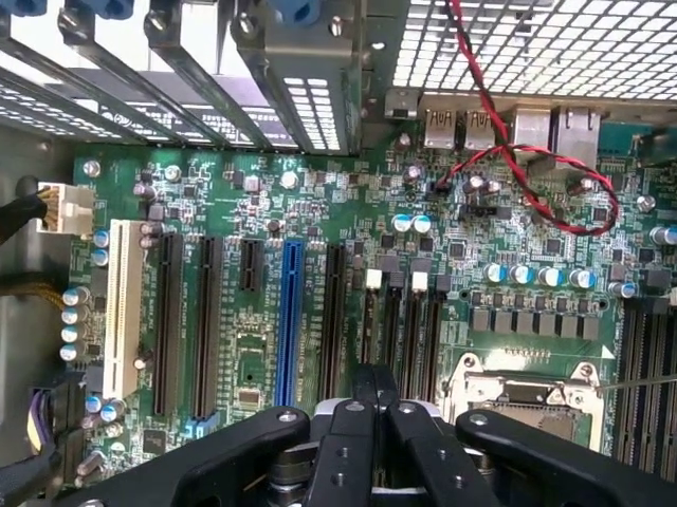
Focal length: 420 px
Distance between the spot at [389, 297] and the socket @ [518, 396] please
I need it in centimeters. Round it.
8 cm
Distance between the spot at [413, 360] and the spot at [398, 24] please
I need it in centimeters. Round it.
14 cm
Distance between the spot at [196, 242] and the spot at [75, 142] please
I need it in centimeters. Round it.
8 cm
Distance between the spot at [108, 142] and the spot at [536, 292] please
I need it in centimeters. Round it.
22 cm
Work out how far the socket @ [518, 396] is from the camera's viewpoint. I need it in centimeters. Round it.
20 cm
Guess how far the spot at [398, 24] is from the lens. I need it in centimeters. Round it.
12 cm
